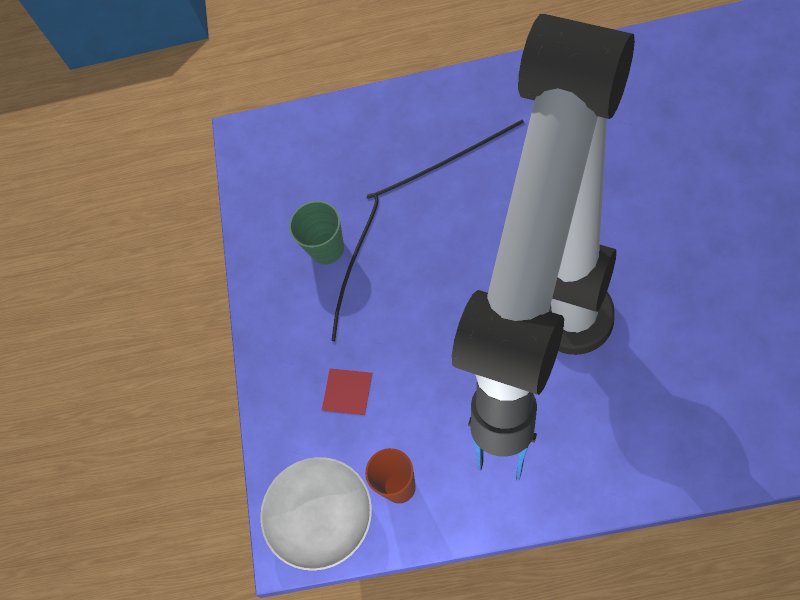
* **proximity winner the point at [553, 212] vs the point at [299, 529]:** The point at [553, 212].
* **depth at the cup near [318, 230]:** 190cm.
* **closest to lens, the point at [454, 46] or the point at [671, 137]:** The point at [671, 137].
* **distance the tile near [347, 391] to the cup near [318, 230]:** 29cm.
